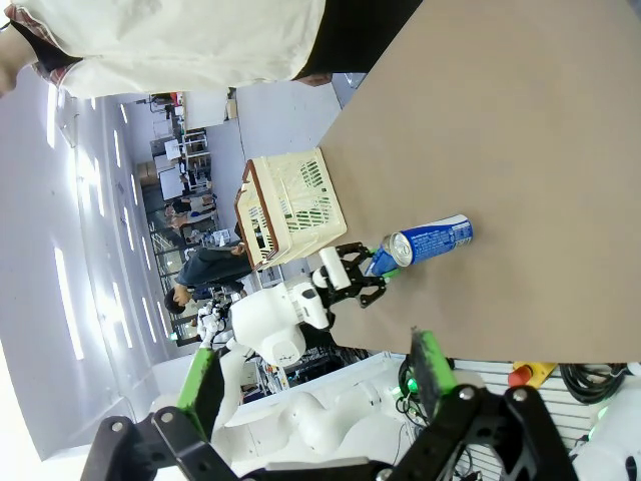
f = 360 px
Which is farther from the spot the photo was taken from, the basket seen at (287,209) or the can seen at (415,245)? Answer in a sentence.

Between the basket seen at (287,209) and the can seen at (415,245), the object deeper in the scene is the basket.

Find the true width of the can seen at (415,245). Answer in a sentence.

From the image, the width of the can seen at (415,245) is estimated at 0.051 m.

